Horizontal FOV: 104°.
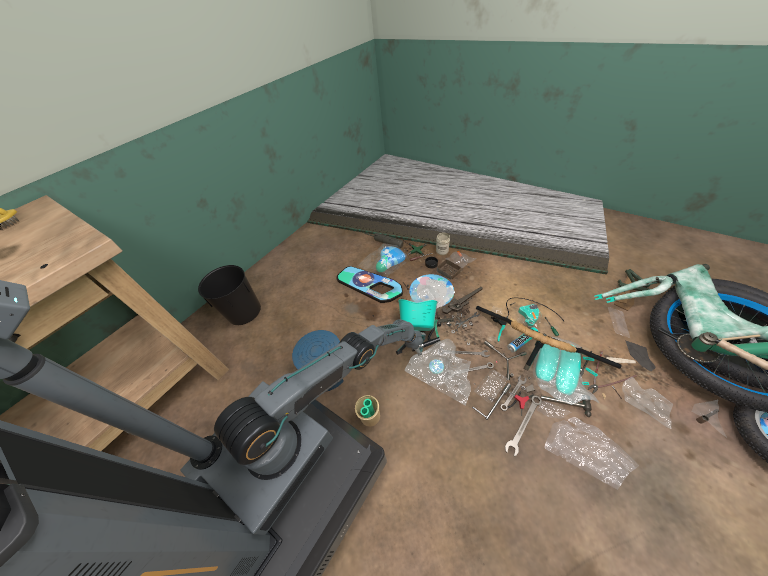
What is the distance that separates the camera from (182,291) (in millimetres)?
1705

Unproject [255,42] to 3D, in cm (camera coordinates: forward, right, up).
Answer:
(154.4, -66.2, 126.4)

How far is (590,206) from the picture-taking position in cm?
202.8

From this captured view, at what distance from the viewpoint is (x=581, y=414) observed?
123.6 centimetres

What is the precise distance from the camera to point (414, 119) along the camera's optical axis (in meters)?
2.436

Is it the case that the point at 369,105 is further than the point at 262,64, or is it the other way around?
the point at 369,105

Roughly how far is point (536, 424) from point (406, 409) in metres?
0.533

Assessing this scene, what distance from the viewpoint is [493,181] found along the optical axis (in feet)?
7.684

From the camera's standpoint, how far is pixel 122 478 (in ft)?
1.754

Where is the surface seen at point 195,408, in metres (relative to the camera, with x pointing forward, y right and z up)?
(1.413, -0.888, -0.568)

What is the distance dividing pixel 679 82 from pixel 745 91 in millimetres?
260

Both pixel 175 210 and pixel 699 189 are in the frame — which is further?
pixel 699 189

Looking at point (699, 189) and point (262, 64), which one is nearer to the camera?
point (262, 64)

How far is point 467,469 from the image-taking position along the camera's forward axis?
3.766ft

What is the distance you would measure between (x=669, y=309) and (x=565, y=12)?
1.597 meters

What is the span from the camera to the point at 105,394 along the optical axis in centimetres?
58.0

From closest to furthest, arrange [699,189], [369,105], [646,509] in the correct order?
1. [646,509]
2. [699,189]
3. [369,105]

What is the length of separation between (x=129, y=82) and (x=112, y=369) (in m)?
1.199

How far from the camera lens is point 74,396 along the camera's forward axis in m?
0.529

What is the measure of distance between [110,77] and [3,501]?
4.878 ft

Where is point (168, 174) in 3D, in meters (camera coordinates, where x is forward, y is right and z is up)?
(1.437, -1.033, 0.544)

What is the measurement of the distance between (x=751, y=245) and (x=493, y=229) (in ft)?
4.712

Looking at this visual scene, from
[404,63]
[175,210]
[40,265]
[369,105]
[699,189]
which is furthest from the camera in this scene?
[369,105]
